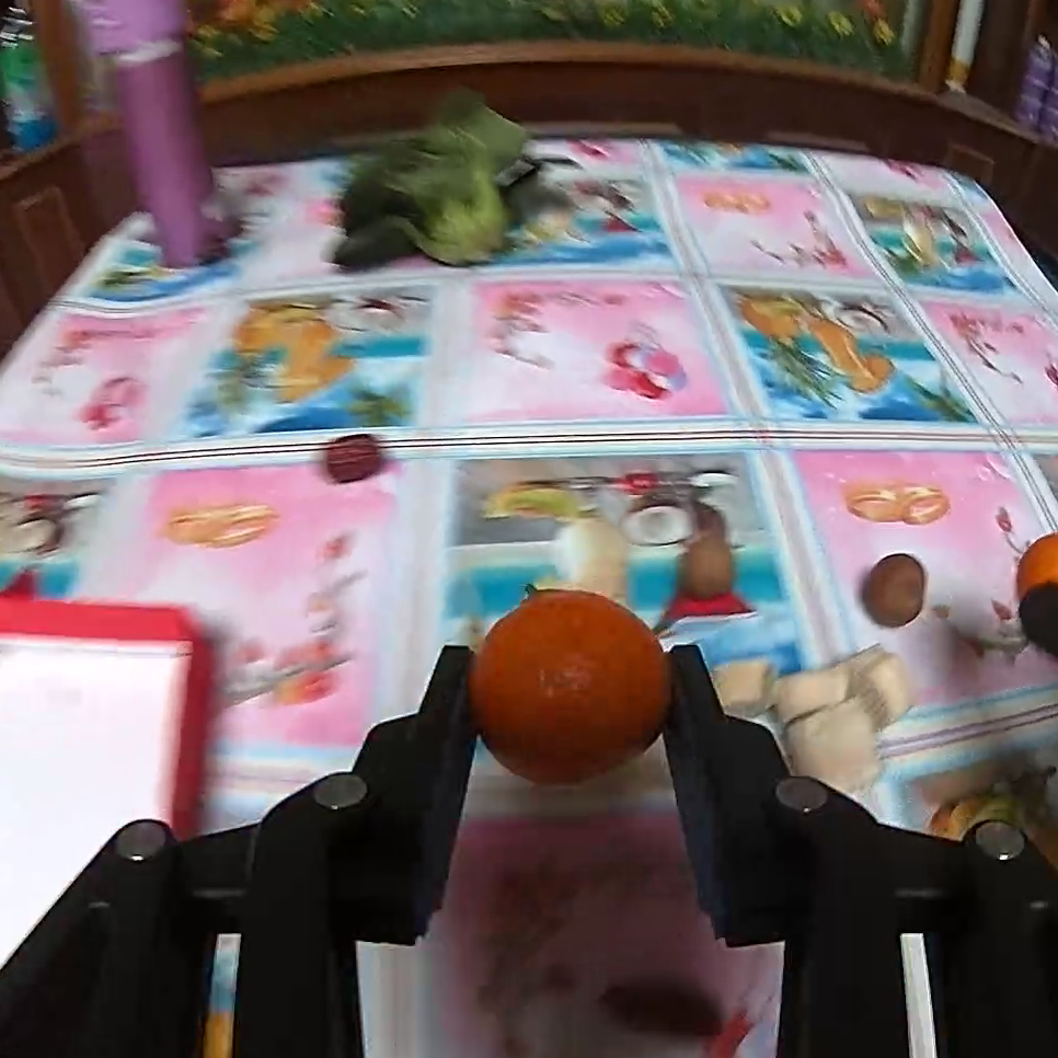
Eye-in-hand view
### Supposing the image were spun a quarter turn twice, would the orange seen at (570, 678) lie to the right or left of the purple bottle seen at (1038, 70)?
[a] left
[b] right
[b] right

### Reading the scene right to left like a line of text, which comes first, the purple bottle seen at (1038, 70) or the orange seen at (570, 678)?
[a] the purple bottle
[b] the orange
[a] the purple bottle

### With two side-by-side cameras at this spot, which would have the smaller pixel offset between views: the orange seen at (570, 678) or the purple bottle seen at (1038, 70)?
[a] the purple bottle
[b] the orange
[a] the purple bottle

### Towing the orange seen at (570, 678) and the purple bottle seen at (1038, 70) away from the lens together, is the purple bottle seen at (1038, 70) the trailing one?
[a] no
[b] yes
[a] no

